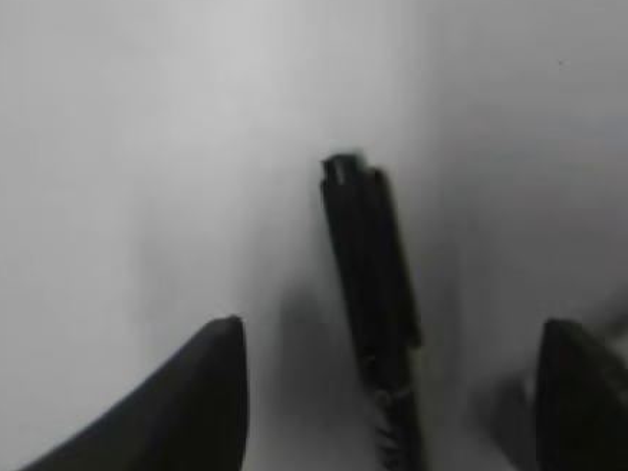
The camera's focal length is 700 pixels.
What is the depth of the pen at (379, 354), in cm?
15.8
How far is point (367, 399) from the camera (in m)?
0.15
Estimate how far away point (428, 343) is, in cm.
15.7
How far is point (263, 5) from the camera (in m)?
0.15
